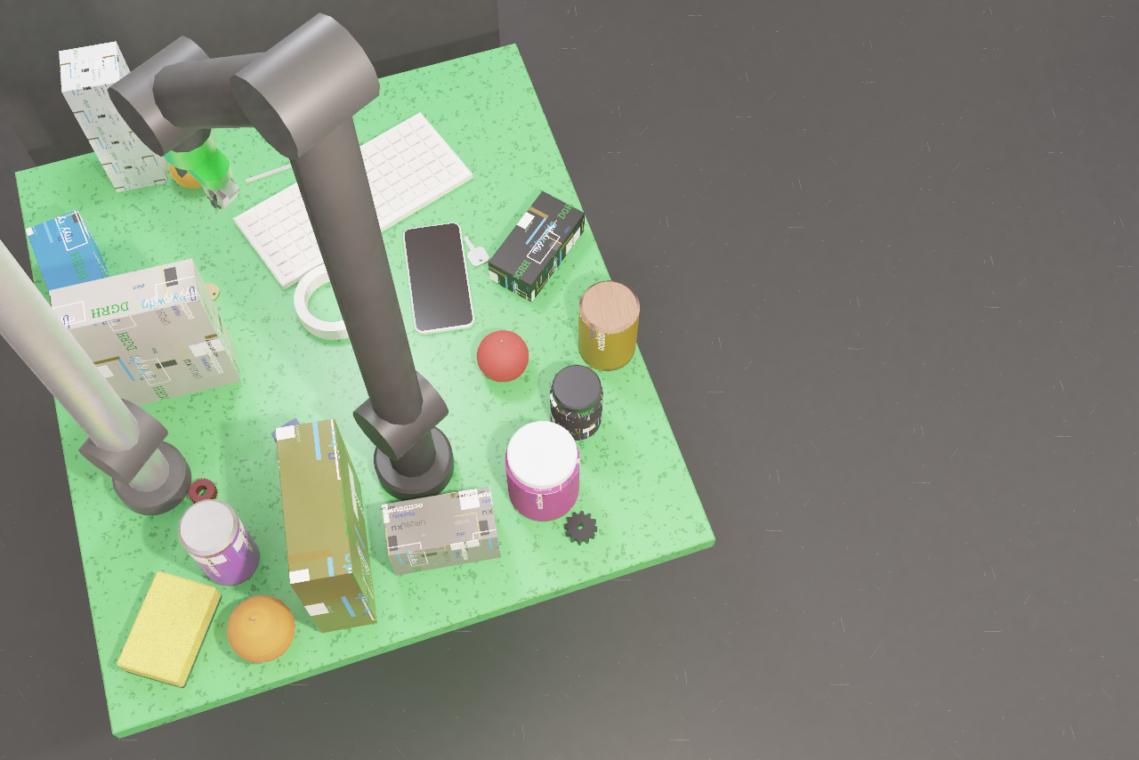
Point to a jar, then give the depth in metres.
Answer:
[543,471], 1.442 metres

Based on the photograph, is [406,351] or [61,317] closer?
[406,351]

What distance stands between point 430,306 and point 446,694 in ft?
2.52

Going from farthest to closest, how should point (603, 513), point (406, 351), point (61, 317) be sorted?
1. point (603, 513)
2. point (61, 317)
3. point (406, 351)

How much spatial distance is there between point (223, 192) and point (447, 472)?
441mm

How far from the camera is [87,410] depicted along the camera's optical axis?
131.7 cm

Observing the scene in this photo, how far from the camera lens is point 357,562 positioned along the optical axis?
1371mm

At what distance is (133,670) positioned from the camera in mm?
1432

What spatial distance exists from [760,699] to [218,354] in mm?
1090

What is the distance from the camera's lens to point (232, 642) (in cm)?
142.1

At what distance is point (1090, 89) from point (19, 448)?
2.24 m

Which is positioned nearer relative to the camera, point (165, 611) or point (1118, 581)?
point (165, 611)

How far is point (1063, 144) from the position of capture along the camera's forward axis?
2614 millimetres

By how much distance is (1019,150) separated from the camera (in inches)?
102.64

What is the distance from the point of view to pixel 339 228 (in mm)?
1044

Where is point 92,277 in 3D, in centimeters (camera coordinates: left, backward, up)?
(59.9, -160.4, 12.9)

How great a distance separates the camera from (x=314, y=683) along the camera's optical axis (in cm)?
212.6

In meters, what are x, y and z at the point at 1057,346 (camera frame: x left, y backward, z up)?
(-0.921, -2.409, 0.063)
